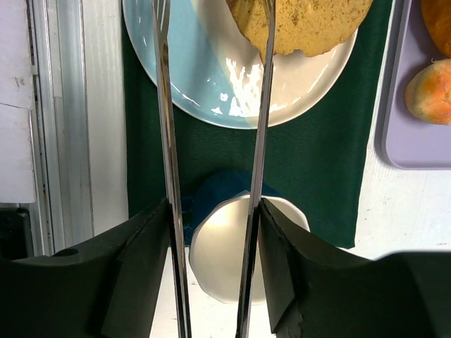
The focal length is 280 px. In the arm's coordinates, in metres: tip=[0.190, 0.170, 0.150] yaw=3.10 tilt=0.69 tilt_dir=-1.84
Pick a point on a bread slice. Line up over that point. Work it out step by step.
Bread slice: at (311, 26)
Where the gripper would land: (195, 162)
Gap right in the picture ≈ 0.085 m
Gap up in the picture ≈ 0.115 m
Picture right, in the arm's axes = (cos(yaw), sin(yaw)) = (cos(3.10), sin(3.10)) = (-0.999, 0.042)
Picture up, in the arm's axes = (-sin(yaw), cos(yaw)) = (-0.042, -0.999)
Move = gap right * picture right + gap up * picture up = 0.085 * (-0.999, 0.042) + 0.115 * (-0.042, -0.999) = (-0.090, -0.111) m
New position = tip + move = (0.190, 0.170) + (-0.090, -0.111) = (0.100, 0.059) m
Distance to move = sqrt((-0.090)^2 + (-0.111)^2) = 0.143 m
Lined up before moving (within 0.02 m)? 0.143 >= 0.02, so no
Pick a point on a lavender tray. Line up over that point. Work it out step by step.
Lavender tray: at (414, 144)
Where the gripper would land: (195, 162)
Gap right in the picture ≈ 0.252 m
Gap up in the picture ≈ 0.016 m
Picture right, in the arm's axes = (cos(yaw), sin(yaw)) = (cos(3.10), sin(3.10)) = (-0.999, 0.042)
Picture up, in the arm's axes = (-sin(yaw), cos(yaw)) = (-0.042, -0.999)
Move = gap right * picture right + gap up * picture up = 0.252 * (-0.999, 0.042) + 0.016 * (-0.042, -0.999) = (-0.252, -0.005) m
New position = tip + move = (0.190, 0.170) + (-0.252, -0.005) = (-0.062, 0.165) m
Distance to move = sqrt((-0.252)^2 + (-0.005)^2) = 0.252 m
Lined up before moving (within 0.02 m)? 0.252 >= 0.02, so no
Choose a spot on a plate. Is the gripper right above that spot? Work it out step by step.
Plate: at (215, 65)
Where the gripper would land: (195, 162)
Gap right in the picture ≈ 0.018 m
Gap up in the picture ≈ 0.091 m
Picture right, in the arm's axes = (cos(yaw), sin(yaw)) = (cos(3.10), sin(3.10)) = (-0.999, 0.042)
Picture up, in the arm's axes = (-sin(yaw), cos(yaw)) = (-0.042, -0.999)
Move = gap right * picture right + gap up * picture up = 0.018 * (-0.999, 0.042) + 0.091 * (-0.042, -0.999) = (-0.022, -0.090) m
New position = tip + move = (0.190, 0.170) + (-0.022, -0.090) = (0.168, 0.080) m
Distance to move = sqrt((-0.022)^2 + (-0.090)^2) = 0.093 m
Lined up (within 0.02 m)? 0.093 >= 0.02, so no
